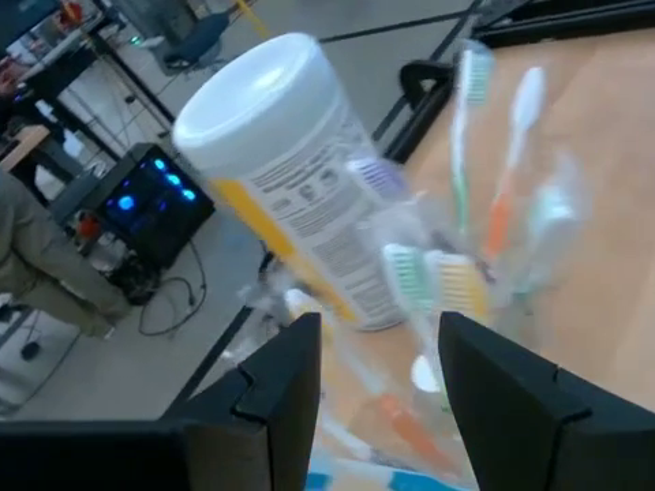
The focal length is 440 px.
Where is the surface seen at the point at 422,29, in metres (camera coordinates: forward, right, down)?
(2.615, 0.565, -1.285)

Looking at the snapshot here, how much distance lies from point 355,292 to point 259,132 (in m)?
0.144

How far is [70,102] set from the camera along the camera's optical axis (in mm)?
2640

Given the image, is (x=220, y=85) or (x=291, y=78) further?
(x=220, y=85)

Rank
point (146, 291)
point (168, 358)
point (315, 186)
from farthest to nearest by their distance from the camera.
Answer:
point (146, 291) > point (168, 358) > point (315, 186)

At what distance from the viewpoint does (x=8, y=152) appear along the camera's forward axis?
2.029 meters

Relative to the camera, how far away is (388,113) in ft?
7.354

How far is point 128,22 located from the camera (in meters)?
3.097

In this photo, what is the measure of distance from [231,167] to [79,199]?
2.308 m

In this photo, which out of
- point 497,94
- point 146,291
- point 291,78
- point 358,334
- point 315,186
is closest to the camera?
point 291,78

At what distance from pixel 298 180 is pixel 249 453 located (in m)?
0.214

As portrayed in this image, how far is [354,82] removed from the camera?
103.92 inches

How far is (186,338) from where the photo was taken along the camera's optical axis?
1920 millimetres

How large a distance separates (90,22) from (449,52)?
203.7 centimetres

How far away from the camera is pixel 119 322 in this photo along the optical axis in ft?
7.546

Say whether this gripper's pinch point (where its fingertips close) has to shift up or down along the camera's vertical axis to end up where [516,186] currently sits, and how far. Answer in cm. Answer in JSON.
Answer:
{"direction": "up", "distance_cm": 7.2}

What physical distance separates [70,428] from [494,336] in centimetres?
7.6

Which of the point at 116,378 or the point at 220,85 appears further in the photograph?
the point at 116,378

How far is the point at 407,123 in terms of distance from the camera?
0.505m

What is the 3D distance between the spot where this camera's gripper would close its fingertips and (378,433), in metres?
0.232

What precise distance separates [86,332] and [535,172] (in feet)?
7.932

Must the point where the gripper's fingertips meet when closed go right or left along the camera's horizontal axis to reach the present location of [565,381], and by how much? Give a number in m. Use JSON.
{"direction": "right", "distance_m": 0.025}

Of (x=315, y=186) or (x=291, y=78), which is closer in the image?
(x=291, y=78)

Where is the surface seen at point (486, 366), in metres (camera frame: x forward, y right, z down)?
(0.078, 0.028, 0.022)

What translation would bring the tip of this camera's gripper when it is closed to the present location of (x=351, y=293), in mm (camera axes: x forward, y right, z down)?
(221, 6, 16)

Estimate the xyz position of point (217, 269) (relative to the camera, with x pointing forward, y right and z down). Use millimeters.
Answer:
(2128, -524, 115)

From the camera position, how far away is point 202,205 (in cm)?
248.3
